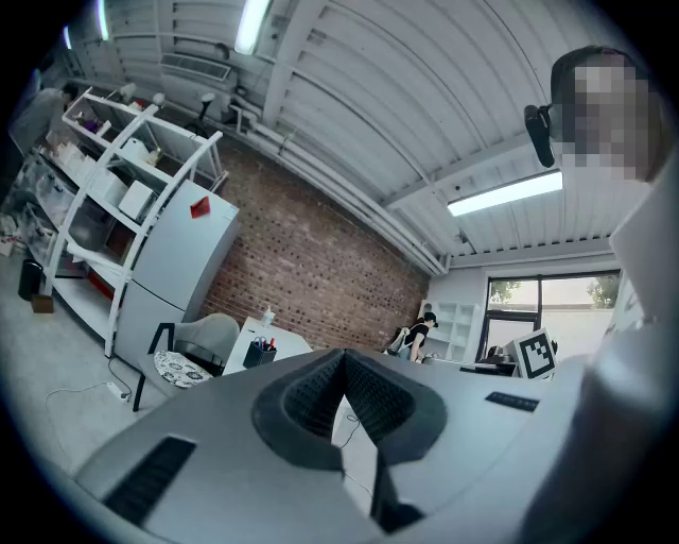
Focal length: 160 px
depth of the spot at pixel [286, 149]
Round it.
About 156 cm.

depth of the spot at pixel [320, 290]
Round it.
About 199 cm.

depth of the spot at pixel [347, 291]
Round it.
About 218 cm.

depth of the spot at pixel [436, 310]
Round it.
About 258 cm.

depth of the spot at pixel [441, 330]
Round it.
About 236 cm.

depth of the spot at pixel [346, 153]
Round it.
About 178 cm.

